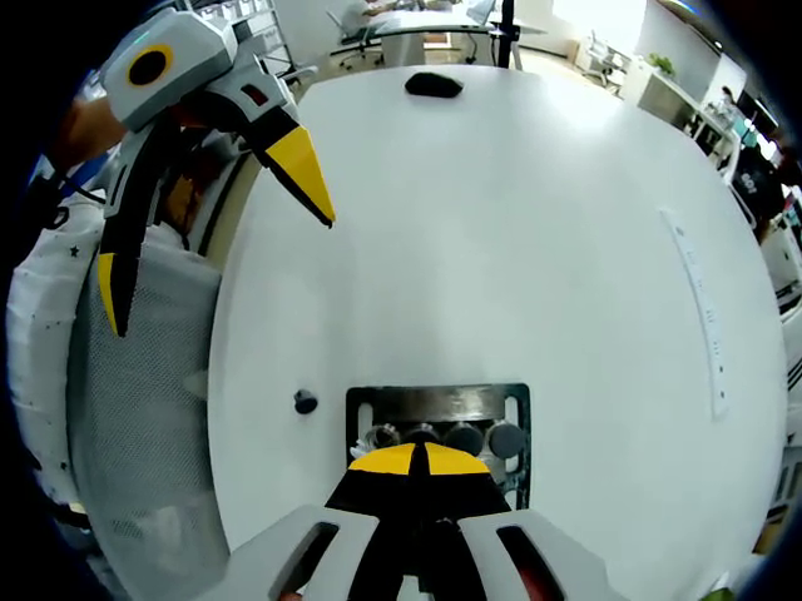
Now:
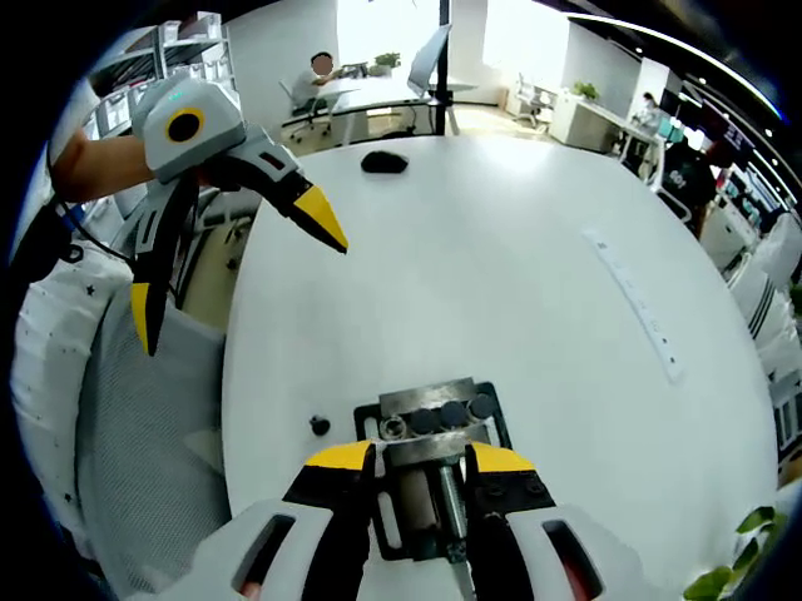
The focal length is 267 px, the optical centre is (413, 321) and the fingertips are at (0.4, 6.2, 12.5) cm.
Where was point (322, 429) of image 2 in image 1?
[308, 408]
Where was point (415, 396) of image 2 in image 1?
[423, 400]
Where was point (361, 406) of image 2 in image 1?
[357, 387]
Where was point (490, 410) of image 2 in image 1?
[516, 447]
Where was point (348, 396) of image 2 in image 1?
[345, 375]
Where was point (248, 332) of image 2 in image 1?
[249, 282]
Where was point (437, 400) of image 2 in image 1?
[451, 412]
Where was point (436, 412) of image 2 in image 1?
[445, 431]
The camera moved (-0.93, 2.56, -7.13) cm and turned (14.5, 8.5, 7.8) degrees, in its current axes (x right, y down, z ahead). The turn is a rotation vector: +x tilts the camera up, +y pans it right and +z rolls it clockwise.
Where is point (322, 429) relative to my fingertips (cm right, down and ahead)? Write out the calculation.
Match in image 1: (308, 408)
Lens distortion: small
Without the rotation = (308, 408) rotated by (-14.5, -8.5, -7.8) degrees = (261, 523)
Shift in y = 523 − 429 = 94 px
Pixels from centre = 523 − 321 = 202 px
Depth = (focal length × move down − pixels from centre × move ahead) ÷ shift = (267 × 2.56 − 202 × (-7.13)) ÷ 94 = (683.52 − (-1440.26)) ÷ 94 = 2123.78 ÷ 94 = 22.6 cm
Right of the camera ≈ -8.6 cm
Down from the camera ≈ 10.1 cm
Offset = (right, down, depth) − fingertips = (-8.6, 10.1, 22.6) − (0.4, 6.2, 12.5) = (-9.0, 3.9, 10.1) cm
Would the fingertips close on that exact spot? no
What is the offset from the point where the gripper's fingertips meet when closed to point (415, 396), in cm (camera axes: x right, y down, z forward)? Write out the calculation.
Match in image 1: (423, 400)
Lens distortion: small
Without the rotation = (423, 400) rotated by (-14.5, -8.5, -7.8) degrees = (399, 482)
Shift in y = 482 − 396 = 86 px
Pixels from centre = 482 − 321 = 161 px
Depth = (focal length × move down − pixels from centre × move ahead) ÷ shift = (267 × 2.56 − 161 × (-7.13)) ÷ 86 = (683.52 − (-1147.93)) ÷ 86 = 1831.45 ÷ 86 = 21.3 cm
Right of the camera = (x − centre x) × depth ÷ focal length = (415 − 413) × 21.3 ÷ 267 = 0.2 cm
Down from the camera = (y − centre y) × depth ÷ focal length = (396 − 321) × 21.3 ÷ 267 = 6.0 cm
Offset = (right, down, depth) − fingertips = (0.2, 6.0, 21.3) − (0.4, 6.2, 12.5) = (-0.2, -0.2, 8.8) cm
Would the fingertips close on that exact spot? no
